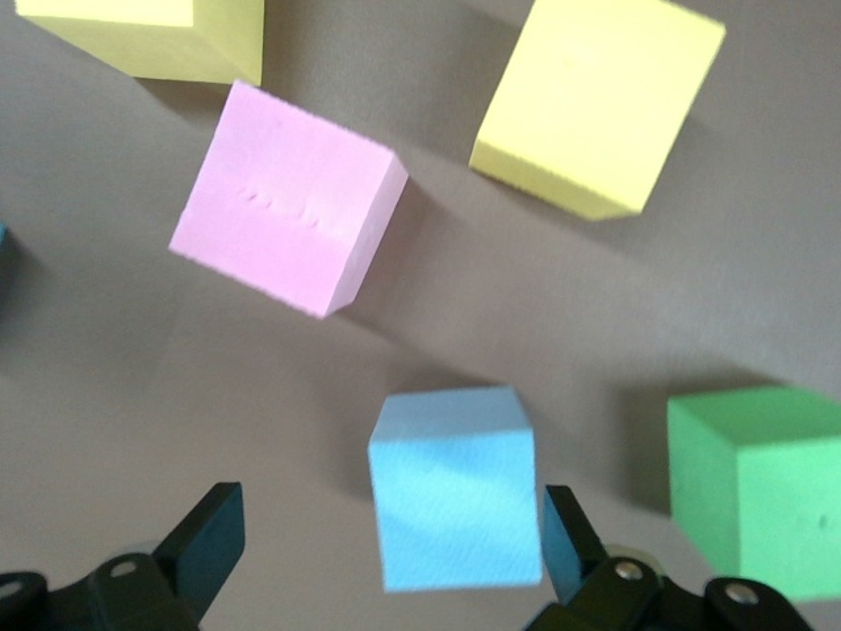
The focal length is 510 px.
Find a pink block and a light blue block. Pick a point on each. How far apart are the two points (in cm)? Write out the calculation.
Pink block: at (291, 197), depth ≈ 17.5 cm
Light blue block: at (456, 488), depth ≈ 18.4 cm
Difference in the image plane ≈ 11.8 cm
Depth difference = 18.4 − 17.5 = 0.9 cm
Distance = √(difference in the image plane² + depth difference²) = √(11.8² + 0.9²) = 11.8 cm
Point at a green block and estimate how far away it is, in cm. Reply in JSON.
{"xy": [762, 488], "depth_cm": 18.1}
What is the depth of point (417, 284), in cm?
23.6
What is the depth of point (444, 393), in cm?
23.7
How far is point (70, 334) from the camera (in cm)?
24.8
